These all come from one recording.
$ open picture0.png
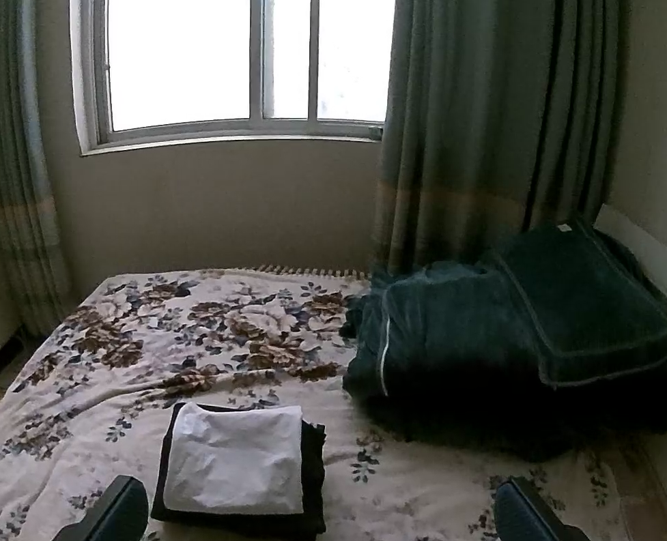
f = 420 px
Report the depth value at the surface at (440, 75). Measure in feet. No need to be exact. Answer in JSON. {"answer_ft": 5}
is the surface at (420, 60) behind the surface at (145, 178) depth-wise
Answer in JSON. {"answer": false}
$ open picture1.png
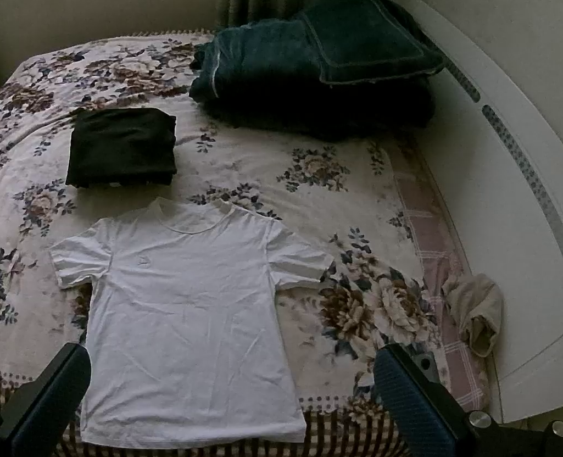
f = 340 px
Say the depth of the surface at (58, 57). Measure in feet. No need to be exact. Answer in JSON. {"answer_ft": 4}
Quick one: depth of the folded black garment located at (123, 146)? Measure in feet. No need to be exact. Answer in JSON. {"answer_ft": 3}
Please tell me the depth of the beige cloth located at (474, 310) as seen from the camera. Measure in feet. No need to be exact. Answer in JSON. {"answer_ft": 3}
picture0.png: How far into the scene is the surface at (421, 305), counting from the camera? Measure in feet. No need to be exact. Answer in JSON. {"answer_ft": 3}
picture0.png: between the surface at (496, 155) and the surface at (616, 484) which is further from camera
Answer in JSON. {"answer": "surface at (496, 155)"}
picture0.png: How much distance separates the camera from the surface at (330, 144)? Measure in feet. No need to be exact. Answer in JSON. {"answer_ft": 5}
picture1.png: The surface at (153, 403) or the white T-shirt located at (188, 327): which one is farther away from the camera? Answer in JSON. {"answer": "white T-shirt located at (188, 327)"}
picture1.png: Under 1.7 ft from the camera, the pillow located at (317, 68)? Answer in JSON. {"answer": false}
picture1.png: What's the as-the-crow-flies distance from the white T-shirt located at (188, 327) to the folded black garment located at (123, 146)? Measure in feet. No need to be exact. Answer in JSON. {"answer_ft": 2}
